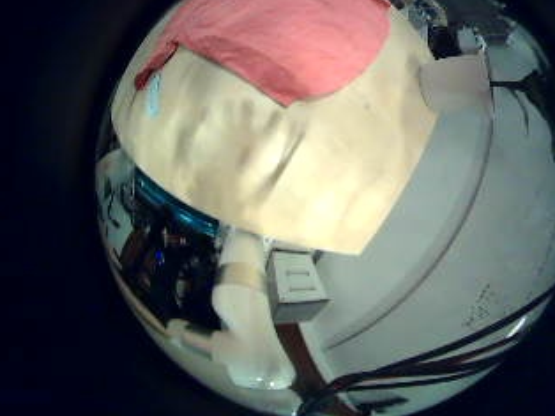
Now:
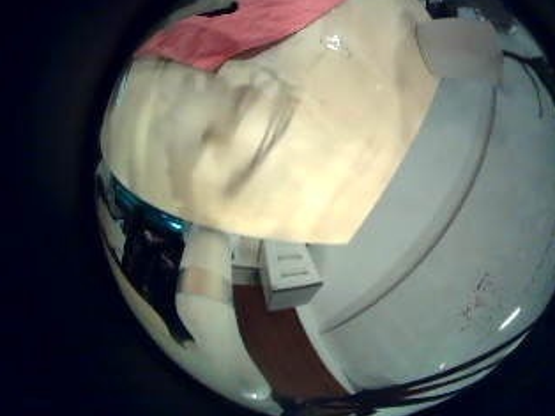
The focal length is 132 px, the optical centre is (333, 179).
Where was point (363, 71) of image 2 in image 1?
[376, 118]
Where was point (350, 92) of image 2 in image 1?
[366, 135]
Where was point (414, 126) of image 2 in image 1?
[415, 156]
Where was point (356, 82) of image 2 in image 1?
[370, 127]
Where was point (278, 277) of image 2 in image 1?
[285, 290]
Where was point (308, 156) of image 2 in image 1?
[335, 181]
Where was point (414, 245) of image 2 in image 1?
[419, 262]
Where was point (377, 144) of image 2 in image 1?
[385, 172]
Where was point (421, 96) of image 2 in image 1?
[421, 131]
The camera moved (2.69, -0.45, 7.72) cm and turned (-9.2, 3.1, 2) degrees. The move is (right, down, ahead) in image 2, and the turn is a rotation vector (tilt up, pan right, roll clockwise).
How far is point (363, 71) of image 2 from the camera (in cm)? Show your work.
Match in image 1: (376, 118)
Lens distortion: too large to triangulate
Depth ≈ 17.9 cm
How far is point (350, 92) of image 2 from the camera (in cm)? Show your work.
Match in image 1: (366, 135)
Lens distortion: too large to triangulate
Depth ≈ 18.8 cm
